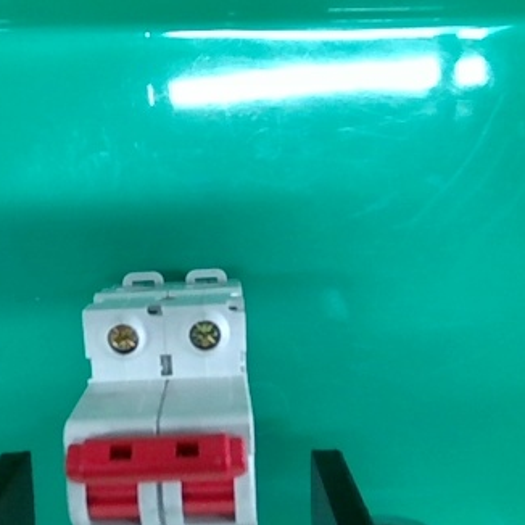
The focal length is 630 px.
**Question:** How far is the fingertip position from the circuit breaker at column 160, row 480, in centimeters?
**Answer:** approx. 4.8 centimeters

